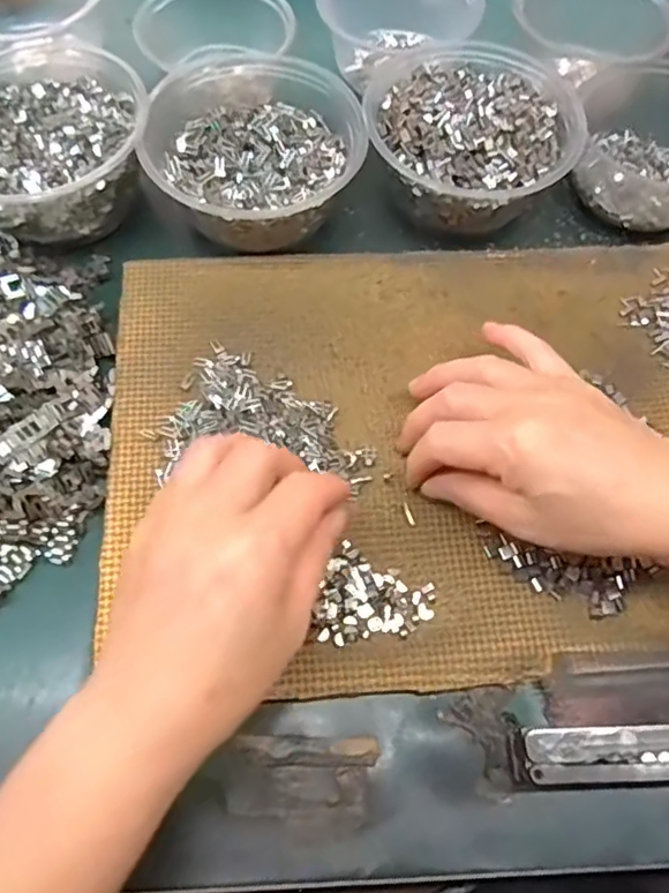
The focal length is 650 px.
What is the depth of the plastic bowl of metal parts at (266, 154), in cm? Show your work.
Endpoints: (136, 150), (368, 150)
True size ≈ 14.8 cm
Size in the image = 368 − 136 = 232 px
Depth = focal length × true size ÷ size in the image = 650 × 14.8 ÷ 232 = 41.5 cm
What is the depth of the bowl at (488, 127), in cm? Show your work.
Endpoints: (369, 138), (587, 138)
True size ≈ 14.4 cm
Size in the image = 587 − 369 = 218 px
Depth = focal length × true size ÷ size in the image = 650 × 14.4 ÷ 218 = 42.9 cm
